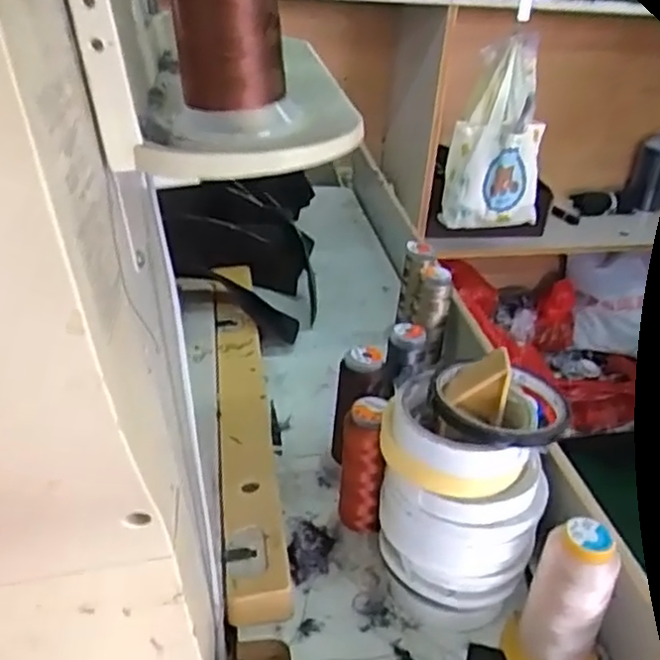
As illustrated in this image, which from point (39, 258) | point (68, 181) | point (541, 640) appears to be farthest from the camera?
point (541, 640)

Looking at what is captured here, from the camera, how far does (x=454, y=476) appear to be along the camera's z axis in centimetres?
42.6

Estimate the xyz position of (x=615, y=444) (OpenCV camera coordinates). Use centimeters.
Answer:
(81.1, 32.5, 197.2)

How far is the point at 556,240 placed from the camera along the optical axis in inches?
66.40

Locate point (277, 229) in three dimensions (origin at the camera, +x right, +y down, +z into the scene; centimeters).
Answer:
(-7.0, -13.5, 93.2)

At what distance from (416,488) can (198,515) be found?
0.14 meters

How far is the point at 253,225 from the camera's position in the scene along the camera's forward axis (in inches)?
36.46

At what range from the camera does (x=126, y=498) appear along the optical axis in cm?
31.0

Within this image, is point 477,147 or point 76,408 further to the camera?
point 477,147

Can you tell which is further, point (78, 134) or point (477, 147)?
point (477, 147)

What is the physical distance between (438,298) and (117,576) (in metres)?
0.46

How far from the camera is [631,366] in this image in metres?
1.83

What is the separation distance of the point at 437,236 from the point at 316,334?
817 mm

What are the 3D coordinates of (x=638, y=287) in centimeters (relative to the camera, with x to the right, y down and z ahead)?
(78.4, -10.7, 176.6)

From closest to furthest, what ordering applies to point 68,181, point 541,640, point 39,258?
point 39,258 → point 68,181 → point 541,640

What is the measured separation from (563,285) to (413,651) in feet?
4.99

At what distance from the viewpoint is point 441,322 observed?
743mm

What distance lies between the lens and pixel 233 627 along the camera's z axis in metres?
0.49

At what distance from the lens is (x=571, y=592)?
1.409 feet

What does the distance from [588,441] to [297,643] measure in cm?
168.0

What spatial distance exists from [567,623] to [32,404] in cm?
35.8

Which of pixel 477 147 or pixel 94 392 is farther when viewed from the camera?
pixel 477 147

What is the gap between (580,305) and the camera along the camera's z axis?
6.055 ft
